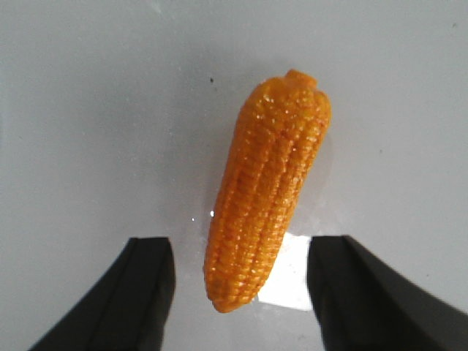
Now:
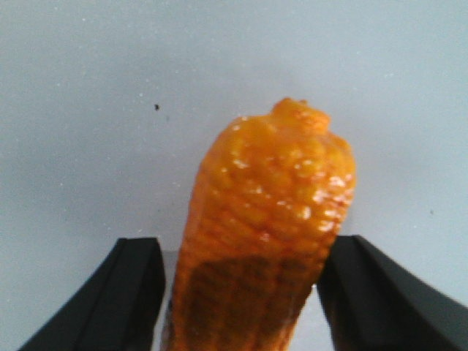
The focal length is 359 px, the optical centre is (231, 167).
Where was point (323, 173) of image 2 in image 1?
[312, 104]
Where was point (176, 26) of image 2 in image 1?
[227, 32]
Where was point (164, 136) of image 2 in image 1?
[215, 99]
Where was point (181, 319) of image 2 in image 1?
[229, 192]
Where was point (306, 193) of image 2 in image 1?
[303, 114]
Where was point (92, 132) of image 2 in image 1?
[170, 95]
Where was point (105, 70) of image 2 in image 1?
[182, 57]
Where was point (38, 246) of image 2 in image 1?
[129, 168]
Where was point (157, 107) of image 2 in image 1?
[212, 81]
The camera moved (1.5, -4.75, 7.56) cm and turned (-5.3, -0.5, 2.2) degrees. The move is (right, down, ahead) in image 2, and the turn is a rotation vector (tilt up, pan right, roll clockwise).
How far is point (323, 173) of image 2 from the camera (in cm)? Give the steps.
Same point in image 1: (312, 104)
Lens distortion: small
Without the rotation = (312, 104) rotated by (5.3, 0.5, -2.2) degrees = (314, 66)
Disparity in y = 66 − 173 = -107 px
Pixels from centre = 66 − 167 = -101 px
Depth = (focal length × move down − pixels from centre × move ahead) ÷ disparity = (359 × (-4.75) − (-101) × 7.56) ÷ (-107) = (-1705.25 − (-763.56)) ÷ (-107) = -941.69 ÷ (-107) = 8.8 cm
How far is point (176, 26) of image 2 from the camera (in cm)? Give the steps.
Same point in image 1: (227, 32)
Lens distortion: small
Without the rotation = (227, 32) rotated by (5.3, 0.5, -2.2) degrees = (224, -7)
Disparity in x = 224 − 176 = 48 px
Pixels from centre = 224 − 231 = -7 px
Depth = (focal length × move right − pixels from centre × move ahead) ÷ disparity = (359 × 1.5 − (-7) × 7.56) ÷ 48 = (538.5 − (-52.92)) ÷ 48 = 591.42 ÷ 48 = 12.3 cm
